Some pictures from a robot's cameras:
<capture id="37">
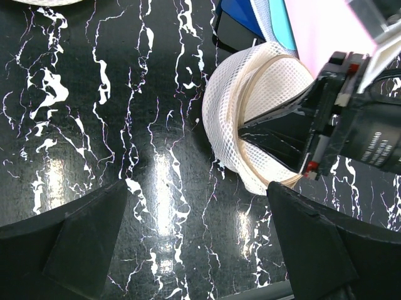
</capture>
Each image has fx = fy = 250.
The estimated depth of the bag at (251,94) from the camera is 28.2 centimetres.
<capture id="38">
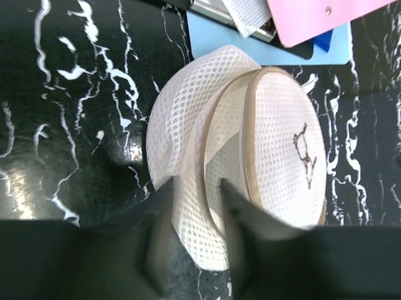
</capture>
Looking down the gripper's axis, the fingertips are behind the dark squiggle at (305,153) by 5.2 centimetres.
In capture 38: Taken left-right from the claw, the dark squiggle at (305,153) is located 9.1 centimetres to the right.
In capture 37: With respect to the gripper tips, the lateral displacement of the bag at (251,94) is 5.8 centimetres to the right.
